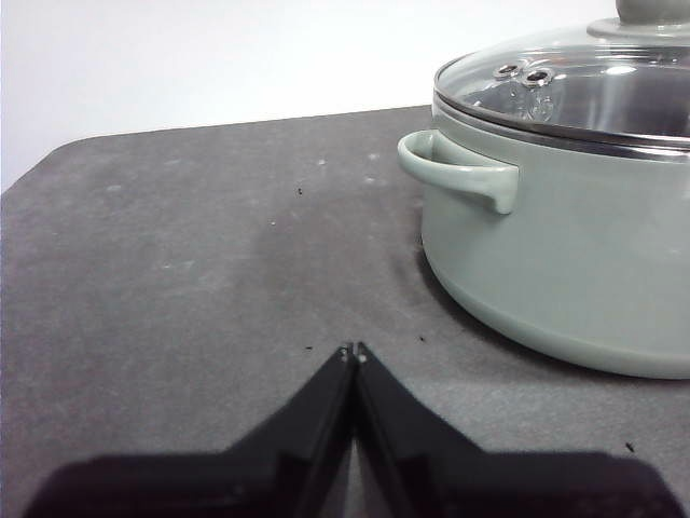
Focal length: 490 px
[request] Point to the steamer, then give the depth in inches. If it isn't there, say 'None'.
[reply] (561, 237), 9.1 in
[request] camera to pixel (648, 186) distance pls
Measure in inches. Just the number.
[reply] 8.0
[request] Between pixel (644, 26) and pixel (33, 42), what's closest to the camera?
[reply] pixel (644, 26)
